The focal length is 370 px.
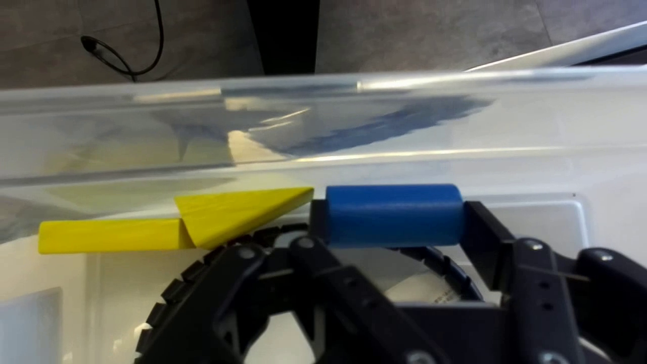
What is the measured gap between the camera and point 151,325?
188 mm

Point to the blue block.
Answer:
[396, 210]

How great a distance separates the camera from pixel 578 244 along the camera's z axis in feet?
0.695

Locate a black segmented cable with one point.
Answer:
(176, 298)

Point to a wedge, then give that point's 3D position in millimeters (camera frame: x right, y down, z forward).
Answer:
(242, 215), at (-38, 15, 171)

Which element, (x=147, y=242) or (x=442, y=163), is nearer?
(x=147, y=242)

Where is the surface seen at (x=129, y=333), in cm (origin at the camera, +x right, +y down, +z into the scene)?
(-10.1, 7.7, 19.1)

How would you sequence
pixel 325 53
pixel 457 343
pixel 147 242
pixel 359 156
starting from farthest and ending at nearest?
1. pixel 325 53
2. pixel 359 156
3. pixel 147 242
4. pixel 457 343

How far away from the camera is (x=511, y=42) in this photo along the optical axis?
1085 millimetres

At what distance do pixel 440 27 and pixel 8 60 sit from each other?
1258 mm

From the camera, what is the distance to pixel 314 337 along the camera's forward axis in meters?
0.108

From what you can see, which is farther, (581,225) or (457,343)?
(581,225)

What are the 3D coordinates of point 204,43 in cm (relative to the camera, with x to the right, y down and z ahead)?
(-35.8, -41.1, 108.9)

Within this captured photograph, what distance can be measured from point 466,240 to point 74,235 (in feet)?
0.561

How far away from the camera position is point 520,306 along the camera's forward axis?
0.086 metres

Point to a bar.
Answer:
[113,235]

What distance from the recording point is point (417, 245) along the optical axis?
160mm

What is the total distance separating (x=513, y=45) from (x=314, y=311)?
1206 millimetres

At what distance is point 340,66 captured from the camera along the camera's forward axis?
3.488ft

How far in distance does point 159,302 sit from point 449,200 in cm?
15.4

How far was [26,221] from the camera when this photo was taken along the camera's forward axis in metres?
0.184
